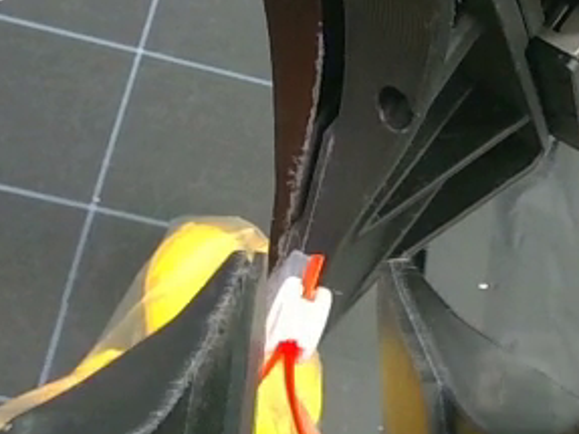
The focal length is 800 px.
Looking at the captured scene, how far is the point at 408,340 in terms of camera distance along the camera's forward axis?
0.327ft

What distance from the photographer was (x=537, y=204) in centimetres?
49.1

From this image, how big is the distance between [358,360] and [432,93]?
32.2 cm

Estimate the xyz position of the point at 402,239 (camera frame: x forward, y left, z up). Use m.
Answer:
(0.193, -0.028, -0.005)

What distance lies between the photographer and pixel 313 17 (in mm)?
145

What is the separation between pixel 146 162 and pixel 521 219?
23.0cm

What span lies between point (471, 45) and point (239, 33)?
37.6cm

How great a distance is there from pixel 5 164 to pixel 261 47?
6.63 inches

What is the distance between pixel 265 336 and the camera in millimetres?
151

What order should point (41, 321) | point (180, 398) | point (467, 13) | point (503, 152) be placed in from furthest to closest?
point (41, 321)
point (503, 152)
point (467, 13)
point (180, 398)

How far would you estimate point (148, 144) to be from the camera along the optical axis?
0.467 m

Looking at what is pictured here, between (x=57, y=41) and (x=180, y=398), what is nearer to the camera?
(x=180, y=398)

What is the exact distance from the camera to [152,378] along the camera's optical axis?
0.294 feet

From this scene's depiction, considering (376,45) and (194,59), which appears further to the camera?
(194,59)

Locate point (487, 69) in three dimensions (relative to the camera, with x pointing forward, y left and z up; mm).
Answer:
(161, -41, 31)

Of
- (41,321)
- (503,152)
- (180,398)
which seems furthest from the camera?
(41,321)

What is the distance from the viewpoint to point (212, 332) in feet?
0.344

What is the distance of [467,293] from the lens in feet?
1.525

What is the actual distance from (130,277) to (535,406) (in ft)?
1.248

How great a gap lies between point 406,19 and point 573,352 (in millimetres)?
384

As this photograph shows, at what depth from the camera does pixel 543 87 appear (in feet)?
0.537

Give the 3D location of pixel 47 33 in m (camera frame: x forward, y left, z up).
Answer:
(0.479, 0.145, 0.111)

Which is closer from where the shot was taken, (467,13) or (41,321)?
(467,13)
